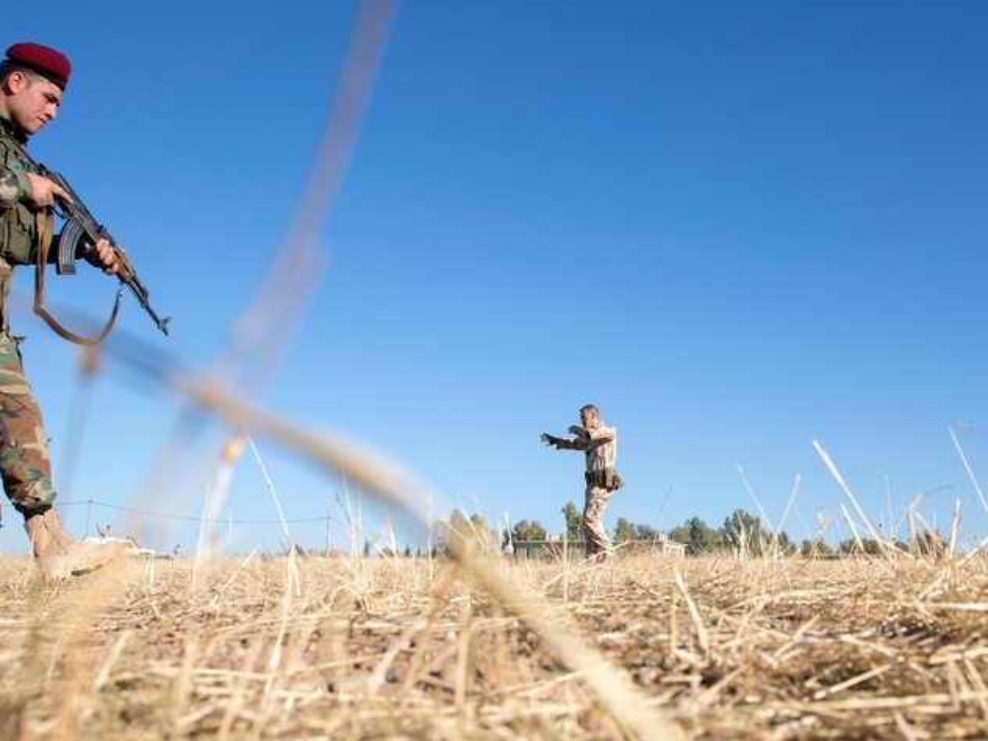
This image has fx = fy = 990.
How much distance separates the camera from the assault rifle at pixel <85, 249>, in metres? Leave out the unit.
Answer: 3.99
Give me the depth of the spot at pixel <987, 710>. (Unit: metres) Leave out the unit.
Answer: 1.65
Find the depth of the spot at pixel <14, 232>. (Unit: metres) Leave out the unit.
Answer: 3.55
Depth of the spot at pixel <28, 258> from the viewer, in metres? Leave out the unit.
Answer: 3.64
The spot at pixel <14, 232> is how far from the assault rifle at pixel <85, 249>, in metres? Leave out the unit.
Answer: 0.45
